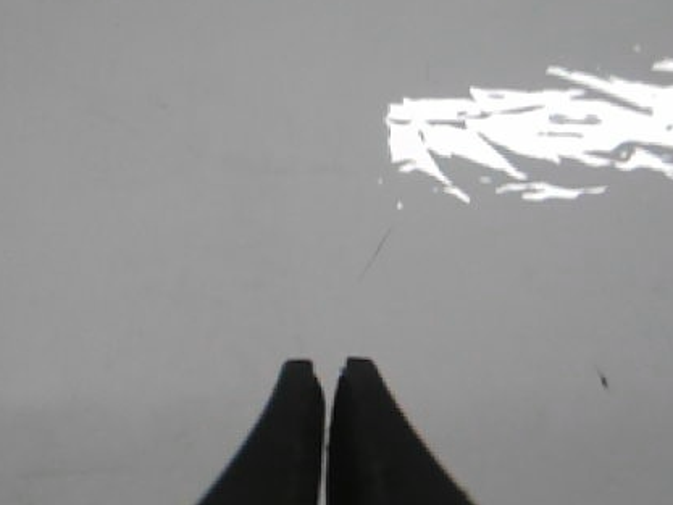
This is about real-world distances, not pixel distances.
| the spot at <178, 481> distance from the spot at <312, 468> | 0.117 m |
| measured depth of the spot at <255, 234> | 0.211 m |
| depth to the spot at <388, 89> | 0.222 m |
